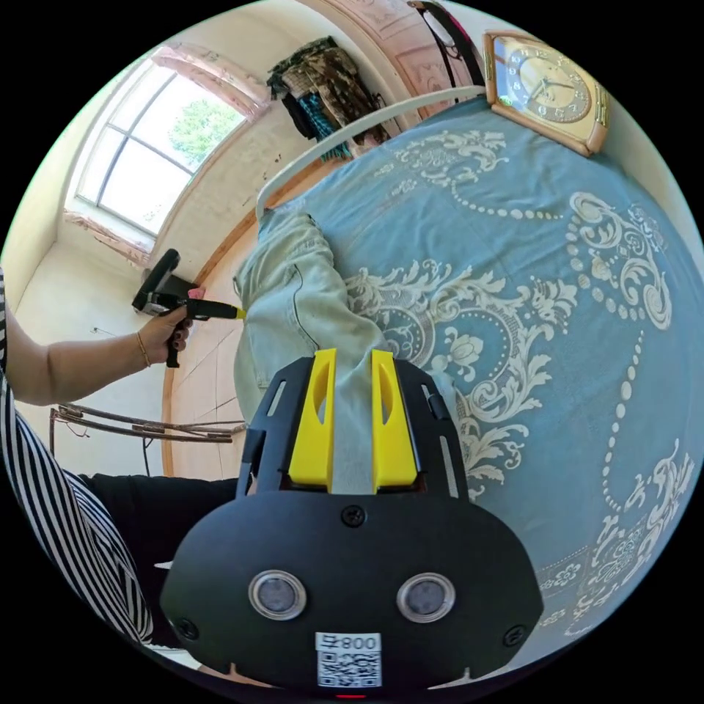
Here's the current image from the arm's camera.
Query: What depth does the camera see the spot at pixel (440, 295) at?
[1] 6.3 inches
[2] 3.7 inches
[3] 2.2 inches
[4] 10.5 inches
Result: 4
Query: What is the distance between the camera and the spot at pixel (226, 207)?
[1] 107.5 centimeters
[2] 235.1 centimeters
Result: 2
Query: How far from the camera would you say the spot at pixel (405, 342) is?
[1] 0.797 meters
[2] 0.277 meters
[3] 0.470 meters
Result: 2
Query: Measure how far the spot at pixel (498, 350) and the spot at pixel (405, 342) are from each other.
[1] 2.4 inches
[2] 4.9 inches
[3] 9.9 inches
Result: 2
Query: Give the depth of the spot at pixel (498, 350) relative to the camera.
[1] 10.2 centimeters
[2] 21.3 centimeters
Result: 2
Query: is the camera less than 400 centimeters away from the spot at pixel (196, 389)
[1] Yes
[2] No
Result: 1
